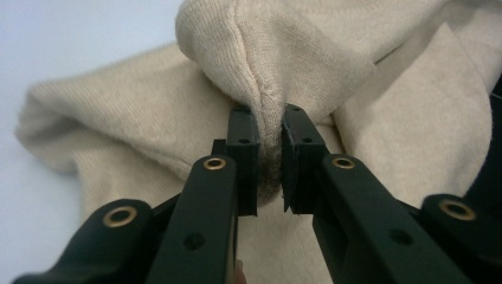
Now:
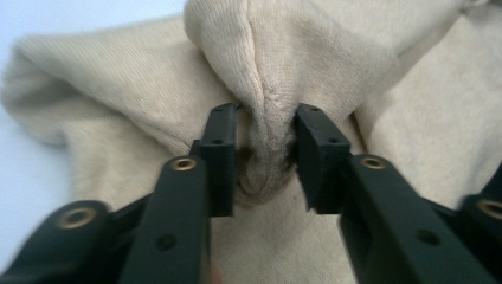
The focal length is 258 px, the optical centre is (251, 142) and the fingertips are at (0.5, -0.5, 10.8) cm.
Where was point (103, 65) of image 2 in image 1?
[103, 100]
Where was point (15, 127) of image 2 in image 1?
[32, 159]
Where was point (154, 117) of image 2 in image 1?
[152, 142]
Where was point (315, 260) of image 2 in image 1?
[298, 266]
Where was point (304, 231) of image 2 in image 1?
[289, 239]
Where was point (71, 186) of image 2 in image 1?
[80, 208]
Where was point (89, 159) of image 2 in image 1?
[95, 184]
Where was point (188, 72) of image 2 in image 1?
[181, 97]
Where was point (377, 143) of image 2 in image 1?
[356, 155]
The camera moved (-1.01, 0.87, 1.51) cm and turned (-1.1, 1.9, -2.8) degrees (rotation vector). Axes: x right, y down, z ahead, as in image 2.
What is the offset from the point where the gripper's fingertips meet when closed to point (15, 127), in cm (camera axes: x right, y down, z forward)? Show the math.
Same point in image 1: (32, 159)
Lens distortion: small, but there's too little parallax to triangulate reliably
Depth by eye ≈ 13.5 cm
Right of the camera ≈ -12.5 cm
Down from the camera ≈ -0.8 cm
From the fingertips = (right, down, depth) - fingertips = (-12.5, -0.8, 13.5) - (0.5, -0.5, 10.8) = (-13.0, -0.3, 2.7) cm
Between the fingers? no
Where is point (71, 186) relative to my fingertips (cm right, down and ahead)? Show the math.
Same point in image 1: (80, 208)
Lens distortion: small
With the camera's turn undone = (80, 208) rotated by (1.1, -1.9, 2.8) degrees = (65, 195)
Parallax in y = 195 - 186 = 9 px, too small to triangulate
Depth by eye ≈ 10.9 cm
Right of the camera = (x - centre x) · depth / focal length = (71 - 251) · 10.9 / 258 = -7.6 cm
Down from the camera = (y - centre y) · depth / focal length = (186 - 142) · 10.9 / 258 = 1.9 cm
From the fingertips = (right, down, depth) - fingertips = (-7.6, 1.9, 10.9) - (0.5, -0.5, 10.8) = (-8.1, 2.4, 0.1) cm
Between the fingers? no
